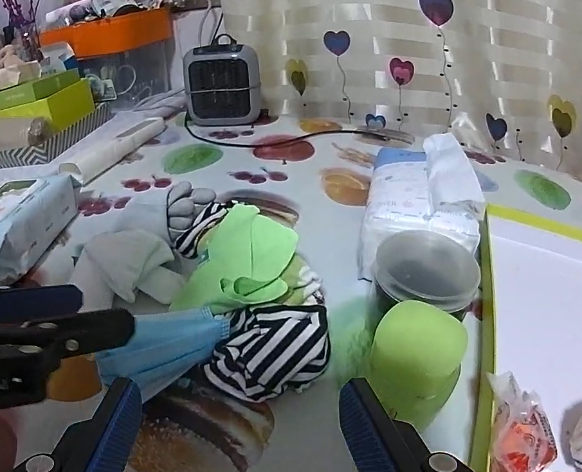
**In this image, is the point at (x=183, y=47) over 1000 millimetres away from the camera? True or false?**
false

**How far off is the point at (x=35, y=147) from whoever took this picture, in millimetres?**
It's about 548 millimetres away.

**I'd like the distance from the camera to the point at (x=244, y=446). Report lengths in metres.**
The camera is 0.196 metres from the point at (x=244, y=446).

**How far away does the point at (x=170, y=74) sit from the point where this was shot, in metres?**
Roughly 0.870 metres from the viewpoint.

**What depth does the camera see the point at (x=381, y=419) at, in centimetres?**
I'd estimate 9.0 centimetres.

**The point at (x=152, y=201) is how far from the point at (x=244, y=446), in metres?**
Roughly 0.220 metres in a straight line.

